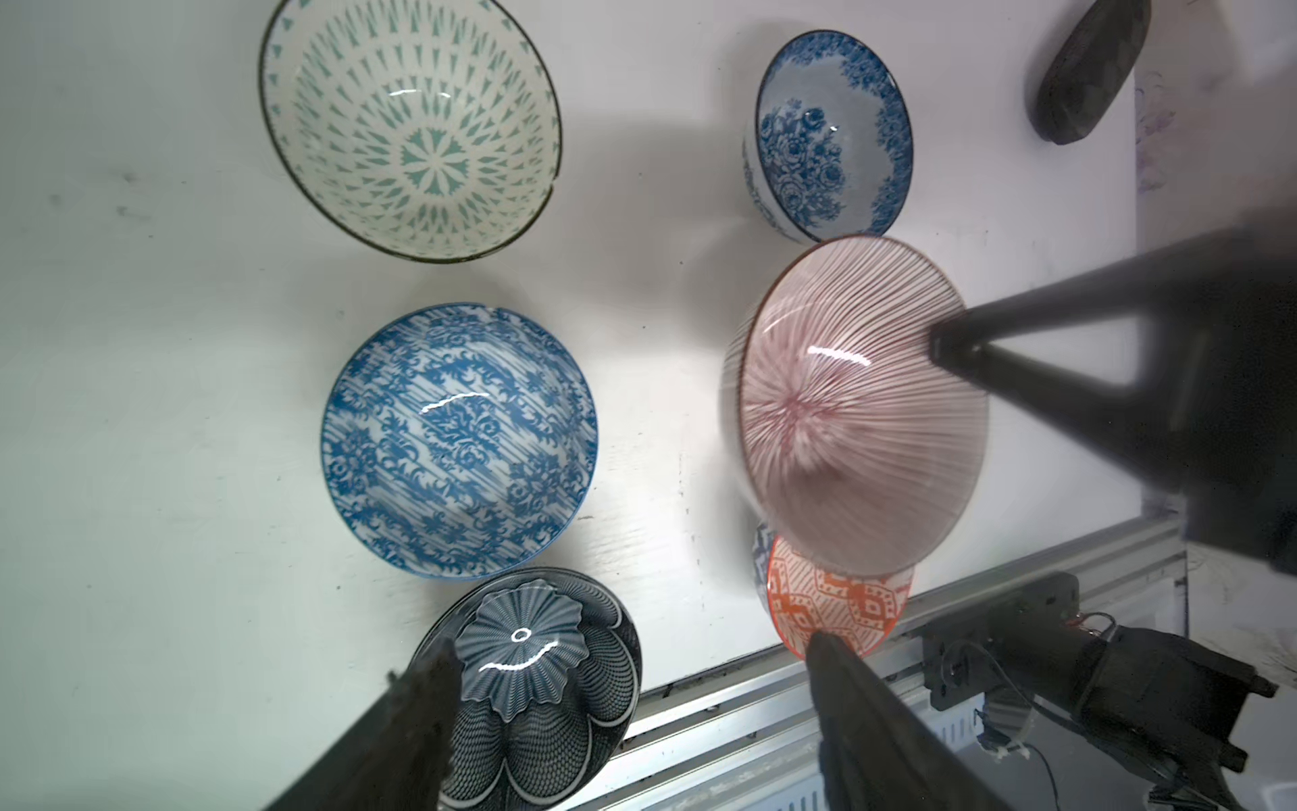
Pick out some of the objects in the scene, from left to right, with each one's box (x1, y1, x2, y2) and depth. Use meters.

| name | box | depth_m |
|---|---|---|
| green patterned bowl | [259, 0, 561, 262] | 0.240 |
| blue floral bowl | [322, 303, 597, 579] | 0.249 |
| blue floral bowl | [413, 568, 642, 809] | 0.265 |
| blue floral bowl | [743, 30, 913, 243] | 0.316 |
| blue floral bowl | [753, 522, 776, 613] | 0.277 |
| orange patterned bowl | [765, 535, 913, 658] | 0.323 |
| black plastic object | [1030, 0, 1152, 145] | 0.394 |

